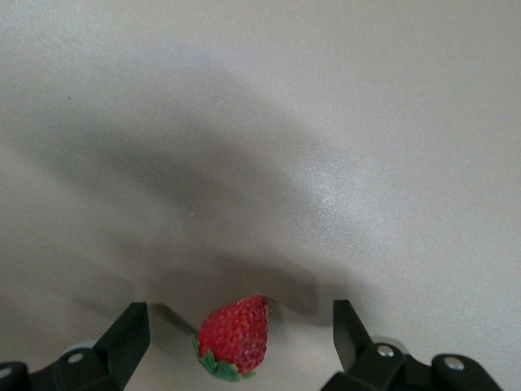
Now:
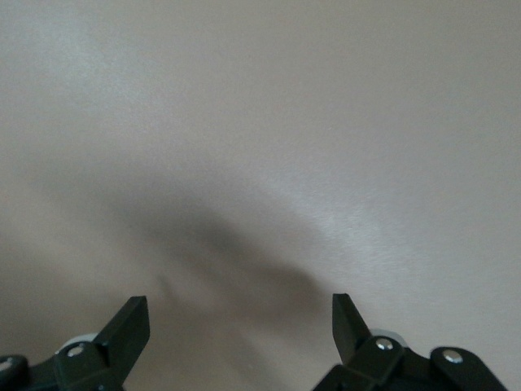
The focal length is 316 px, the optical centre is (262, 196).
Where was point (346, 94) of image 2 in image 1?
[209, 157]
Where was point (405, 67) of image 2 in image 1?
[297, 117]
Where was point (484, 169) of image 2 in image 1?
[386, 267]
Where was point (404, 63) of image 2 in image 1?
[296, 110]
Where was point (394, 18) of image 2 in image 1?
[285, 35]
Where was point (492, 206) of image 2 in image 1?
[389, 315]
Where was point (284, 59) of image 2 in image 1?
[116, 97]
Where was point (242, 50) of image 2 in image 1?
[48, 79]
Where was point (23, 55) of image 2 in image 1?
out of view
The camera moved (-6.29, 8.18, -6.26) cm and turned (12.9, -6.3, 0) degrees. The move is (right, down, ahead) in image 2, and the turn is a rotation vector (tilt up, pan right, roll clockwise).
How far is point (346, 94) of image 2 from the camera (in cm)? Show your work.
Same point in image 1: (209, 157)
Lens distortion: small
Corrected for the turn = (209, 157) rotated by (-12.9, 6.3, 0) degrees = (244, 229)
Parallax in y = 229 − 94 = 135 px
Pixels from centre = 229 − 196 = 33 px
Depth = (focal length × move down − pixels from centre × move ahead) / parallax = (316 × 8.18 − 33 × (-6.26)) / 135 = (2584.88 − (-206.58)) / 135 = 2791.46 / 135 = 20.7 cm
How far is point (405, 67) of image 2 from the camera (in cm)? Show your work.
Same point in image 1: (297, 117)
Lens distortion: small
Corrected for the turn = (297, 117) rotated by (-12.9, 6.3, 0) degrees = (331, 189)
Parallax in y = 189 − 67 = 122 px
Pixels from centre = 189 − 196 = -7 px
Depth = (focal length × move down − pixels from centre × move ahead) / parallax = (316 × 8.18 − (-7) × (-6.26)) / 122 = (2584.88 − 43.82) / 122 = 2541.06 / 122 = 20.8 cm
